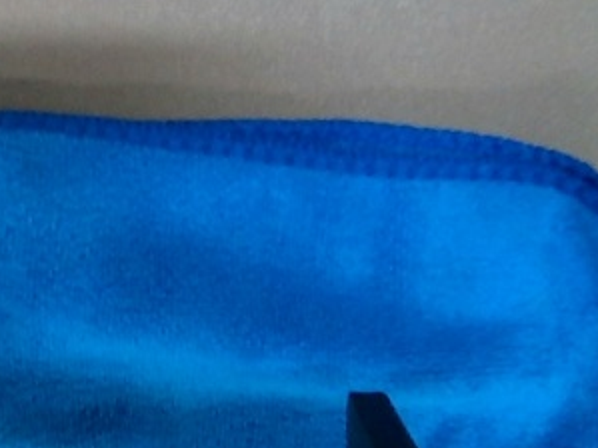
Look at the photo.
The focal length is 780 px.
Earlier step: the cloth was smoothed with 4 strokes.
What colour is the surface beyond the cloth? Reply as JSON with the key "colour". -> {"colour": "grey"}
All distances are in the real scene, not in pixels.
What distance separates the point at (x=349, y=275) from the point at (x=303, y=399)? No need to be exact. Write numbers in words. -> Twenty-eight millimetres
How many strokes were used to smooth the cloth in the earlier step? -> The cloth was smoothed with 4 strokes.
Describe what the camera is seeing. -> A soft, plush cloth with a stitched border fills most of the view, lying against a plain surface. One rounded corner of it is at the right, and a dark tip, probably part of the gripper, pokes in at the bottom edge.
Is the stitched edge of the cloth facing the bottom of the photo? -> No, it runs along the top.
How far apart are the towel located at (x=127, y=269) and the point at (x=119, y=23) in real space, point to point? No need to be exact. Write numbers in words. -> Fifty millimetres
